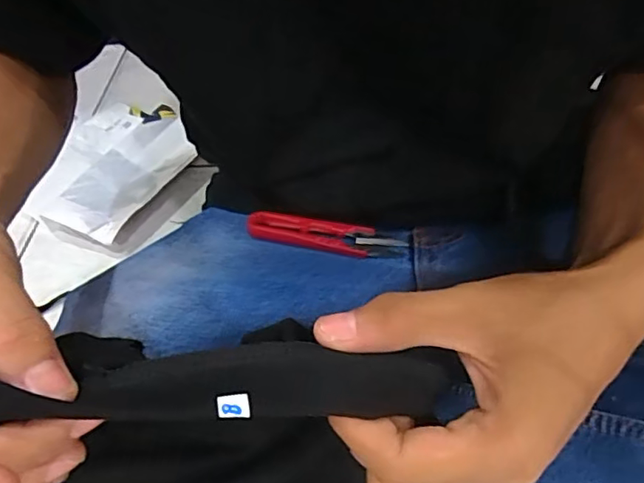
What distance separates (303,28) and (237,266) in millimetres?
177

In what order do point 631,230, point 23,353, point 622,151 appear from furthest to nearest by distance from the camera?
point 622,151, point 631,230, point 23,353

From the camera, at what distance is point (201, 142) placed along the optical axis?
44.7 centimetres

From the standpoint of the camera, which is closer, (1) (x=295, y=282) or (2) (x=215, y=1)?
(1) (x=295, y=282)

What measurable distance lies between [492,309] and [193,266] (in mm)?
202

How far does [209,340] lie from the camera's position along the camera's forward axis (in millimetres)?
312

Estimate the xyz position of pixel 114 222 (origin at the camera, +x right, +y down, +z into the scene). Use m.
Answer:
(-0.210, -0.019, 0.565)

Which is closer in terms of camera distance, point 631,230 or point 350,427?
point 350,427

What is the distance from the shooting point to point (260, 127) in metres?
0.421

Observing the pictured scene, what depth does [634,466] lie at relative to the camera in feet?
0.893

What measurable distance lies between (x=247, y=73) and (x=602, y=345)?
318 millimetres

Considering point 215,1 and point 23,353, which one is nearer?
point 23,353

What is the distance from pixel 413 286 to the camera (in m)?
0.328

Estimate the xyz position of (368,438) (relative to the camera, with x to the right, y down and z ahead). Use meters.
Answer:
(0.017, 0.070, 0.197)

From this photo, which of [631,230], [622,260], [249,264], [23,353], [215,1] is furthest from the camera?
[215,1]

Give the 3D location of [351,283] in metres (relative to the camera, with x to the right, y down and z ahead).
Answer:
(0.018, 0.025, 0.325)

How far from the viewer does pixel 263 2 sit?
406mm

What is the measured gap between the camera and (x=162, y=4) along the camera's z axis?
48.2 centimetres

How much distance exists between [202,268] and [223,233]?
0.037 m

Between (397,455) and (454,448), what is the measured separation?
2.0cm

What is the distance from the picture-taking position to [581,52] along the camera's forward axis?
28.3 centimetres

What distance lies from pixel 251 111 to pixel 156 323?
7.35 inches

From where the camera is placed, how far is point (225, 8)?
0.426 m
